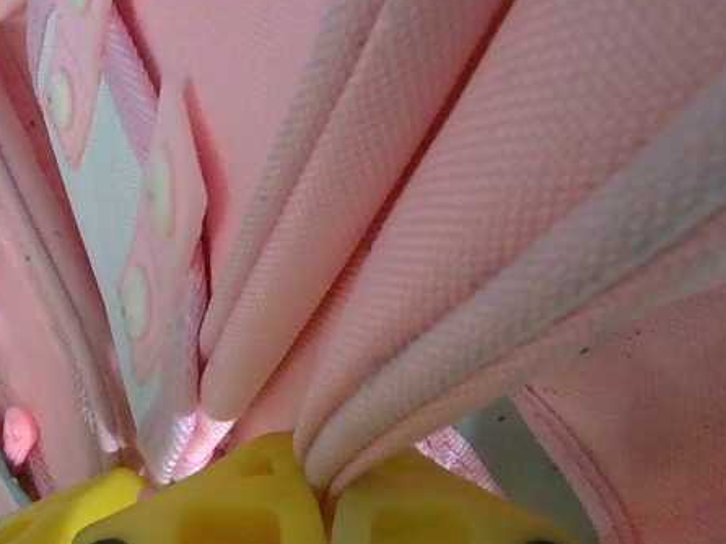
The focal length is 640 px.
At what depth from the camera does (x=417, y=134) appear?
68 mm

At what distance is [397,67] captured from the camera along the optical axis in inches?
2.50

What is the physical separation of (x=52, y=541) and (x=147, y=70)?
0.104 metres

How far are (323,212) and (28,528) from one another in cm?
11.3

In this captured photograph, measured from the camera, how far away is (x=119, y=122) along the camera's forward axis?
0.132 m

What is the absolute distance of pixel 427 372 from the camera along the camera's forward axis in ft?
0.208

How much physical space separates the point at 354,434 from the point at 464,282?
22 millimetres

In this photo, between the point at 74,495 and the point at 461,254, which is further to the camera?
the point at 74,495

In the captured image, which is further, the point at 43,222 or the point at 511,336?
the point at 43,222

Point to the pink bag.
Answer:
[450, 95]

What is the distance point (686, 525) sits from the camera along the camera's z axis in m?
0.100

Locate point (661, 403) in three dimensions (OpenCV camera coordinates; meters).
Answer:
(0.044, 0.019, 0.098)

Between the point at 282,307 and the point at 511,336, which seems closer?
the point at 511,336

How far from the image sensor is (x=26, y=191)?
0.548ft

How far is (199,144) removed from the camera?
119 millimetres

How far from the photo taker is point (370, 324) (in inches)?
2.74

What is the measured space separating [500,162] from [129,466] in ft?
0.439

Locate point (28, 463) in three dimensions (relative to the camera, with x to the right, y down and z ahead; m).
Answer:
(-0.105, 0.060, 0.195)
